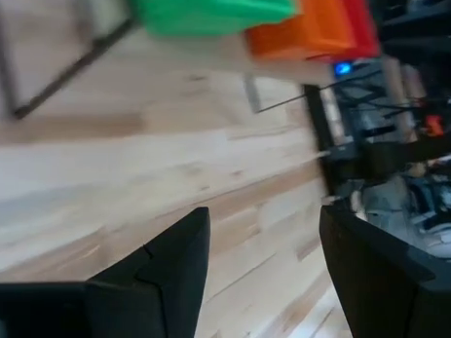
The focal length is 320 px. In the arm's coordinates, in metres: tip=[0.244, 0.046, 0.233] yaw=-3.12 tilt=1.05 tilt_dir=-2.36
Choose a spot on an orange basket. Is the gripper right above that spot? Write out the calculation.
Orange basket: at (312, 35)
Spot straight below the gripper: (15, 242)
Error right in the image ≈ 0.143 m
Error up in the image ≈ 0.186 m
Image right, in the arm's axes = (cos(yaw), sin(yaw)) = (cos(-3.12), sin(-3.12)) = (-1.000, -0.022)
Image up, in the arm's axes = (-sin(yaw), cos(yaw)) = (0.022, -1.000)
Move = error right · image right + error up · image up = 0.143 · (-1.000, -0.022) + 0.186 · (0.022, -1.000) = (-0.139, -0.189) m
New position = tip + move = (0.244, 0.046) + (-0.139, -0.189) = (0.105, -0.143) m
Distance to move = √((-0.139)² + (-0.189)²) = 0.235 m
Lined up (within 0.02 m)? 0.235 ≥ 0.02, so no
